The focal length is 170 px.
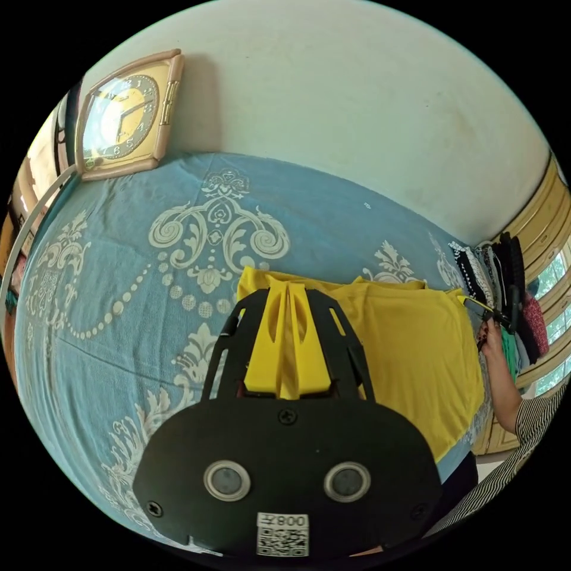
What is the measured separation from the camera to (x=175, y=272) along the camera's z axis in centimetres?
22.2

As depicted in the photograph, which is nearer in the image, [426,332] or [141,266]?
[141,266]

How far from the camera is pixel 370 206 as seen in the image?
0.47 m

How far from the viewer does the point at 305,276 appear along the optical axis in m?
0.28

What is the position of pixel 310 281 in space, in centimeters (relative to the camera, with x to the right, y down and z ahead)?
(3.6, -1.7, 26.7)

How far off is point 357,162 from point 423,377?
0.68 meters

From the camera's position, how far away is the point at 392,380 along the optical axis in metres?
0.23

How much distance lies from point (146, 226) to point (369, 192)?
69.6 centimetres

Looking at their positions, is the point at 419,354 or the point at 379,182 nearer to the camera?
the point at 419,354

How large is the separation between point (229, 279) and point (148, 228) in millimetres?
205

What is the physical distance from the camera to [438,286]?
1.359ft

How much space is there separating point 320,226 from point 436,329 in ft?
1.28

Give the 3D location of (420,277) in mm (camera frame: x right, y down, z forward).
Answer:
(385, -41, 396)

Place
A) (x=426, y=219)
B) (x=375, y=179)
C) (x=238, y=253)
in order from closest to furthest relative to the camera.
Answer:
(x=238, y=253) → (x=375, y=179) → (x=426, y=219)

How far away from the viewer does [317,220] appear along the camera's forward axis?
0.35 meters

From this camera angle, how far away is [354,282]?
0.962ft

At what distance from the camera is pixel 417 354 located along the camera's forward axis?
26.7cm

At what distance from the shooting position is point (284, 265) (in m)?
0.28

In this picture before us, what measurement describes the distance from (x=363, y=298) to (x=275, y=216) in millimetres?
235

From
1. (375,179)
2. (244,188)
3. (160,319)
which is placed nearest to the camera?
(160,319)

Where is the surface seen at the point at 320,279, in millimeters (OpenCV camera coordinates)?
(56, -20, 287)

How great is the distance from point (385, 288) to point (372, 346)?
0.14 m

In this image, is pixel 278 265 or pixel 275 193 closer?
pixel 278 265
